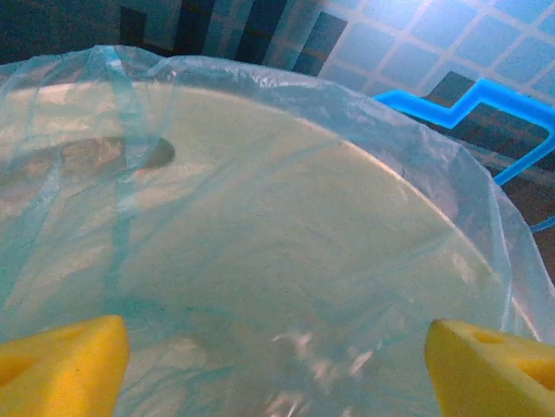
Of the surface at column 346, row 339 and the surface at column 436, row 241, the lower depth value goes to the surface at column 436, row 241.
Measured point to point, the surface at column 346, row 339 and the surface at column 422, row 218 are 3.3 inches apart.
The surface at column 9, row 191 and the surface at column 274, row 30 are 7.4 inches apart.
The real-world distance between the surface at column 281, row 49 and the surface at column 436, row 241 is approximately 6.8 inches.
